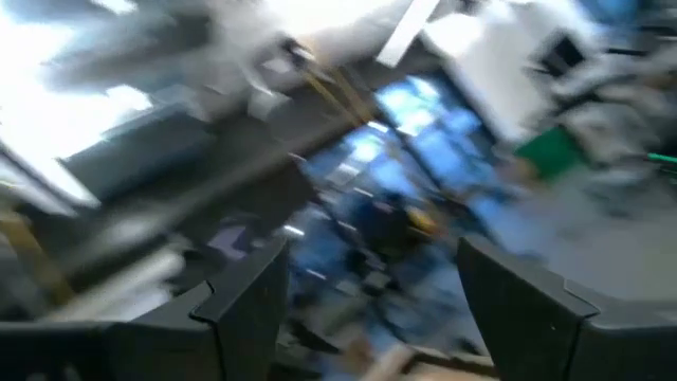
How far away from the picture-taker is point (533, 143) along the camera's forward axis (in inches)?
133.39

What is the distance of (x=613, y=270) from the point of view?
2.149 metres

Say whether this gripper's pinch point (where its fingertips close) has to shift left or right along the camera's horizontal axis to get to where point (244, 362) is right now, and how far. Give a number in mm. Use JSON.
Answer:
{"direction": "left", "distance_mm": 31}

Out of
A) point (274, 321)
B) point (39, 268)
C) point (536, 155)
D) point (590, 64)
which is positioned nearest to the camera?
point (274, 321)

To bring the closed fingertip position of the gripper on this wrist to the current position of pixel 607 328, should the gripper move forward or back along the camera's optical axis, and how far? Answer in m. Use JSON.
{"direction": "back", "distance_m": 0.054}

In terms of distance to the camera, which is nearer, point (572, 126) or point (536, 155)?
point (572, 126)

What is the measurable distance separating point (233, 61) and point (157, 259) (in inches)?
63.28

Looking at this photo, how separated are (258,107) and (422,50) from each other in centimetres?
178.8

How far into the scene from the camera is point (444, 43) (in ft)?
11.449

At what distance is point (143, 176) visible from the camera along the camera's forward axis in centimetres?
252.0

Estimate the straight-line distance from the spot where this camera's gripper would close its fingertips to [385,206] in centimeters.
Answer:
307.2

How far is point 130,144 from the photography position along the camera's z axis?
98.33 inches

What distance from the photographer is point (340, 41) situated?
10.145ft

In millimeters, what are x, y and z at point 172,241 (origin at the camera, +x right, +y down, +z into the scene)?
(-1317, 388, 2601)

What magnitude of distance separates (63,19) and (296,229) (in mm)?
1979

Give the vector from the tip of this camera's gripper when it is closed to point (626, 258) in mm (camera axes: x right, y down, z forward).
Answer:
(1767, 412, 2043)

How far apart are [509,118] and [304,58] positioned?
2162 mm

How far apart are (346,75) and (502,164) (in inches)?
72.32

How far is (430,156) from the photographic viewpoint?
338.4 cm

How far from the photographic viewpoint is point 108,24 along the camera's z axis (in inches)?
78.25

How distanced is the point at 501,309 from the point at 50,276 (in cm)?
306.3

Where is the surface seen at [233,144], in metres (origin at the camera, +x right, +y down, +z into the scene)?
(-0.934, -0.384, 2.843)

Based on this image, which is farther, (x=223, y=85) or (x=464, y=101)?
(x=464, y=101)

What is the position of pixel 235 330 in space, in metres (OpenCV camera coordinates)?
(-0.021, 0.027, 0.066)

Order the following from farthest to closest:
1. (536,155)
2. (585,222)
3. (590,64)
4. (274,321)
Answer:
(536,155) > (585,222) > (590,64) > (274,321)

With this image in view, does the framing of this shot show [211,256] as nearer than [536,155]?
Yes

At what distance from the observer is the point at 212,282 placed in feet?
0.243
